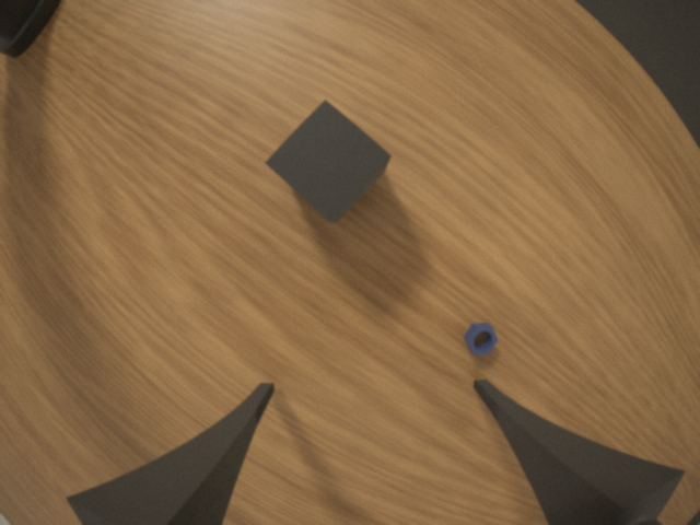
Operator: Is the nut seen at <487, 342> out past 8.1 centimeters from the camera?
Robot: yes
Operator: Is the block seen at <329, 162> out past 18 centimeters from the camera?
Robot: no
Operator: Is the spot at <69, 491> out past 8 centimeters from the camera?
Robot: yes
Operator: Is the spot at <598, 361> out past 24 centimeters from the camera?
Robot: no
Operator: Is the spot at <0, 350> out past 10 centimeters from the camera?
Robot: yes
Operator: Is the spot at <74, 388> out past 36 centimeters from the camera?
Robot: no
